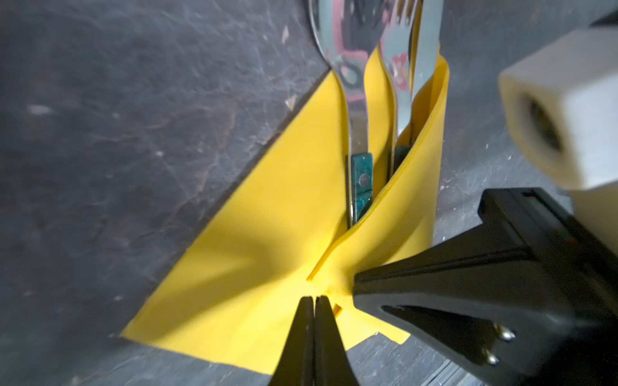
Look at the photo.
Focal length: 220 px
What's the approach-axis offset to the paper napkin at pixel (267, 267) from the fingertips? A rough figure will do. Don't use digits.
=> seventeen millimetres
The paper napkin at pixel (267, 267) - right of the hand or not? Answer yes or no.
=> no
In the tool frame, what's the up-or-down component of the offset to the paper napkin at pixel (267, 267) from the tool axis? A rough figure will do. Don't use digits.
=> seven millimetres up
